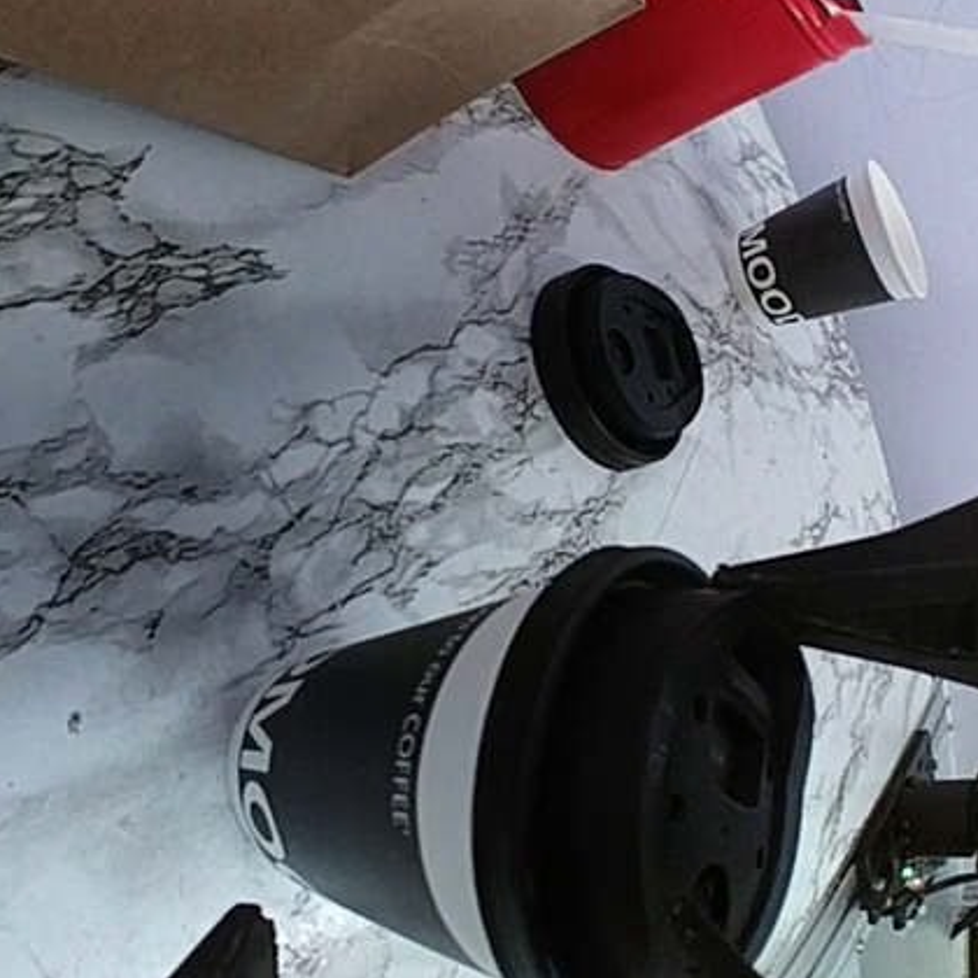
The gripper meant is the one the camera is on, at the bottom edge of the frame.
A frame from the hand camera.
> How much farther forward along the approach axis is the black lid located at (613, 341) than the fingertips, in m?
About 0.251 metres, forward only.
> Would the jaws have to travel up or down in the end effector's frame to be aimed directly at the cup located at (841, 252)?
In gripper coordinates, the vertical direction toward the cup located at (841, 252) is up.
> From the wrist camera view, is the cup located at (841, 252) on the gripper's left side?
nope
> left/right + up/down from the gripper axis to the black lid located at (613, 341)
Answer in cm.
The in-plane displacement from the gripper axis to the black lid located at (613, 341) amounts to 6.3 centimetres to the right and 2.8 centimetres up.
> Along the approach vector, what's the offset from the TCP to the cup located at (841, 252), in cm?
Estimated 35.7 centimetres.
